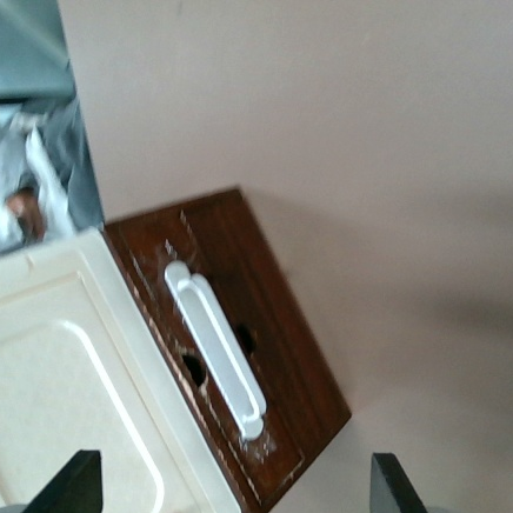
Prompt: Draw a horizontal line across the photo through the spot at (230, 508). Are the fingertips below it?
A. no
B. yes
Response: A. no

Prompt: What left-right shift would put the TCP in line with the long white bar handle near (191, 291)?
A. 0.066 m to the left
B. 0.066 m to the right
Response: A. 0.066 m to the left

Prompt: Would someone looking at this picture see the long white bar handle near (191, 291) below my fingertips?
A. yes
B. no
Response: B. no

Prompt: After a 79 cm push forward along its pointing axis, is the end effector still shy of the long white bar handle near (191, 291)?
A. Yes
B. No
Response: B. No

